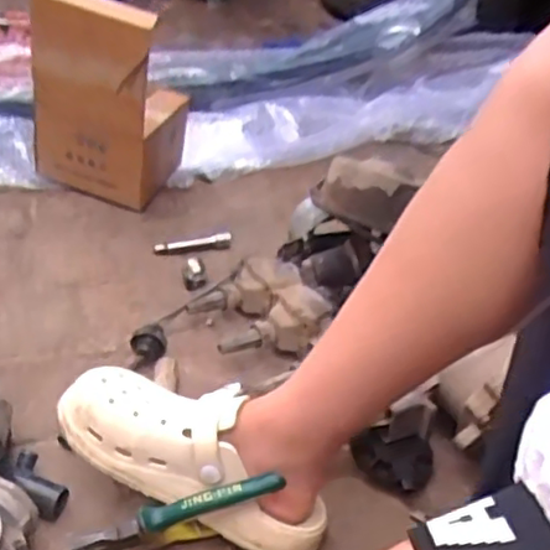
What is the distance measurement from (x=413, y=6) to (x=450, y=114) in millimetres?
281

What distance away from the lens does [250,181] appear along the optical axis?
47.74 inches

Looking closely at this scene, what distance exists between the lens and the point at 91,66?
0.95 metres

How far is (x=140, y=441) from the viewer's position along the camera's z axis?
619 millimetres

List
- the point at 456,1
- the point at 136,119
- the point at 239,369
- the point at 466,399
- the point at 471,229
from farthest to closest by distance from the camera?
the point at 456,1 → the point at 136,119 → the point at 239,369 → the point at 466,399 → the point at 471,229

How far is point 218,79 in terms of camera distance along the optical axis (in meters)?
1.34

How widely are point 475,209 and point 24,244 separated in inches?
25.29

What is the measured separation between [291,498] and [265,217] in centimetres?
56.7

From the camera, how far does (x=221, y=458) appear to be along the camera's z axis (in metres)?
0.62

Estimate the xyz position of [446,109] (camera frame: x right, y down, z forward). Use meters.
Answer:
(0.310, -0.299, 1.428)

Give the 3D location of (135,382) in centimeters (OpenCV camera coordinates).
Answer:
(-12.3, 9.5, 66.3)

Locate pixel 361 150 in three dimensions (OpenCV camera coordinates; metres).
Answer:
(0.143, -0.208, 1.309)

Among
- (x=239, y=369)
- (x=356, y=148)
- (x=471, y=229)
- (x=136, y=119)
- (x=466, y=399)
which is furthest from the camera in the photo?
(x=356, y=148)

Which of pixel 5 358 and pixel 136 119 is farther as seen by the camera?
pixel 136 119

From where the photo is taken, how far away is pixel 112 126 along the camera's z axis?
1.03 metres

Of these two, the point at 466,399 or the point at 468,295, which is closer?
the point at 468,295

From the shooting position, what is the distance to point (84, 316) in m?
0.88

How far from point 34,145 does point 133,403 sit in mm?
627

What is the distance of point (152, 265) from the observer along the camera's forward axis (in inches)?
38.83

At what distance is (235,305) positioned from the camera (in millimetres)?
907

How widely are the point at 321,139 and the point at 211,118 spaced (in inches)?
7.22

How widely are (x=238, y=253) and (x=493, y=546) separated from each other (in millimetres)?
724

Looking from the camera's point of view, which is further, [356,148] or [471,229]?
[356,148]
